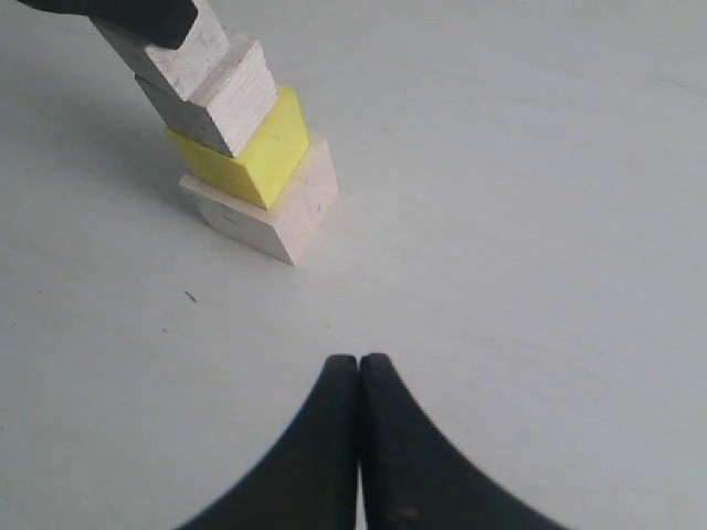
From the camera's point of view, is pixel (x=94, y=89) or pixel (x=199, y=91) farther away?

pixel (x=94, y=89)

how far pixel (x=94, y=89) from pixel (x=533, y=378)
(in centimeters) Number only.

47.8

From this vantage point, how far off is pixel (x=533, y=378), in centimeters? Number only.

38.7

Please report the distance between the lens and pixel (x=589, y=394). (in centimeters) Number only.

37.9

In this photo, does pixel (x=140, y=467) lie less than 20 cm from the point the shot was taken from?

No

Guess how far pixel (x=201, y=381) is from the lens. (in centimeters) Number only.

41.2

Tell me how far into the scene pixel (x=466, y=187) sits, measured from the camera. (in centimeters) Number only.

45.4

